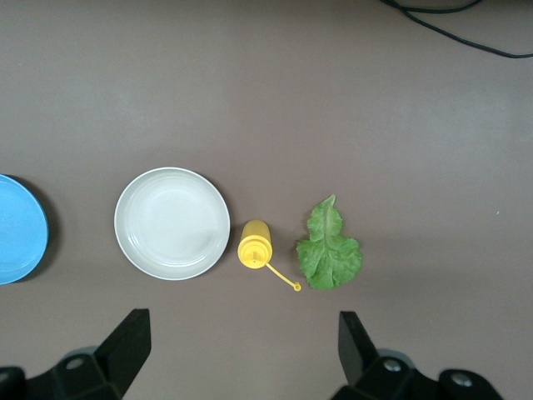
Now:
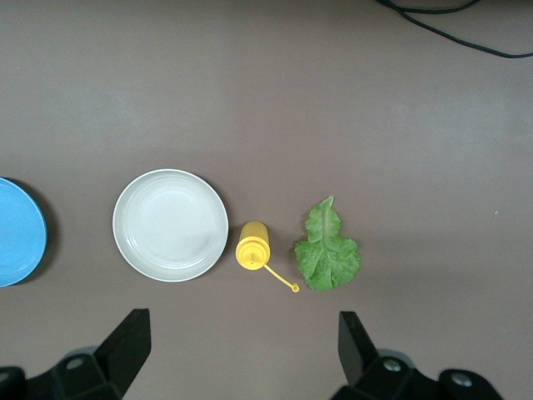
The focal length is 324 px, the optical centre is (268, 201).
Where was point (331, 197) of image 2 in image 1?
[332, 196]
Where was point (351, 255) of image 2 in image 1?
[353, 254]
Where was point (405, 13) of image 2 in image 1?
[409, 13]
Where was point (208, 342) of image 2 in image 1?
[209, 341]
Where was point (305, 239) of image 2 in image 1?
[306, 238]
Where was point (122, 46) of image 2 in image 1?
[124, 43]
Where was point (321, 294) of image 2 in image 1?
[323, 293]
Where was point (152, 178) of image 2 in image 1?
[154, 176]
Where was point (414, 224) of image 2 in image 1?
[415, 224]
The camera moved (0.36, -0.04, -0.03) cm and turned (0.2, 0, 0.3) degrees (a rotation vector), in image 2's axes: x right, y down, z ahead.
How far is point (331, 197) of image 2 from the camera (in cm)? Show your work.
Match in image 1: (332, 196)
Lens distortion: small
With the camera's turn undone = (332, 196) rotated by (-0.2, 0, -0.3) degrees = (332, 197)
Disparity in x = 332 - 331 = 1 px, too small to triangulate
Depth by eye ~ 57.8 cm
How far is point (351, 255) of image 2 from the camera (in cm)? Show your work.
Match in image 1: (353, 254)
Lens distortion: small
With the camera's turn undone = (353, 254) rotated by (-0.2, 0, -0.3) degrees = (353, 255)
Disparity in x = 353 - 351 = 2 px, too small to triangulate
Depth by eye ~ 58.4 cm
